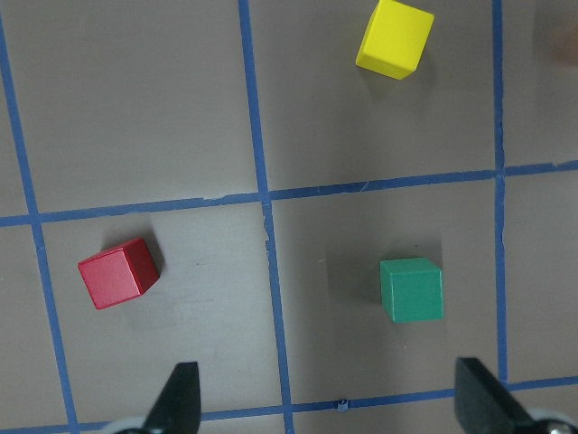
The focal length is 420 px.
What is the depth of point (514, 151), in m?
0.43
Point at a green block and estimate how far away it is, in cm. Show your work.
Position in the image: (412, 282)
Edge pixels: (410, 258), (414, 320)
Span in the image = √((414 - 410)² + (320 - 258)²) = 62 px
True span ≈ 6.3 cm
Depth = focal length · true span / span in the image = 420 · 6.3 / 62 = 42.7 cm
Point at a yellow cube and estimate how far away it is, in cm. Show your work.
Position in the image: (398, 27)
Edge pixels: (367, 29), (423, 49)
Span in the image = √((423 - 367)² + (49 - 29)²) = 59 px
True span ≈ 5.2 cm
Depth = focal length · true span / span in the image = 420 · 5.2 / 59 = 37.0 cm
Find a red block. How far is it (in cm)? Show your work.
Position in the image: (119, 275)
Edge pixels: (109, 248), (130, 299)
Span in the image = √((130 - 109)² + (299 - 248)²) = 55 px
True span ≈ 5.1 cm
Depth = focal length · true span / span in the image = 420 · 5.1 / 55 = 38.9 cm
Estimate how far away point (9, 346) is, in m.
0.46
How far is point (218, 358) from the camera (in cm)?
46.1
